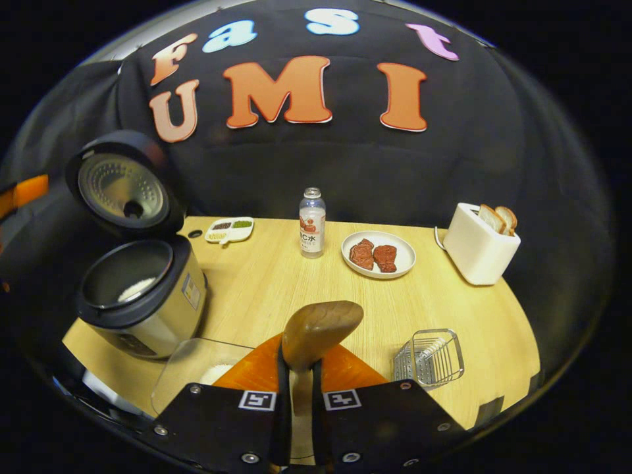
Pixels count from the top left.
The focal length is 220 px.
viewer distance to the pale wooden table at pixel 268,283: 46 cm.
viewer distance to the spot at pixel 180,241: 33 cm.
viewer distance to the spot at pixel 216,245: 62 cm.
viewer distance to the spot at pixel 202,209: 82 cm.
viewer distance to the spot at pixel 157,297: 20 cm.
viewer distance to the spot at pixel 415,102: 49 cm.
